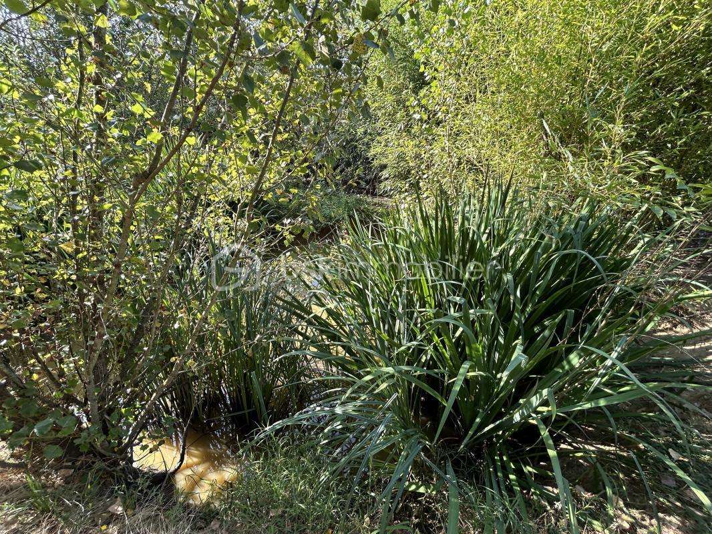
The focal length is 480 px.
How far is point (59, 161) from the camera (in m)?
1.59
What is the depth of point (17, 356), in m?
1.71
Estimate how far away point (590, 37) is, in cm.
263.1
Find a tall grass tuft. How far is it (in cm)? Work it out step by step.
Pixel: (244, 362)
Endpoints: (218, 429), (275, 274)
Apparent size = √((275 − 218)² + (429 − 274)²) = 165 px
True size ≈ 75.0 cm
Distance = focal length × true size / apparent size = 480 × 75.0 / 165 = 218.2 cm
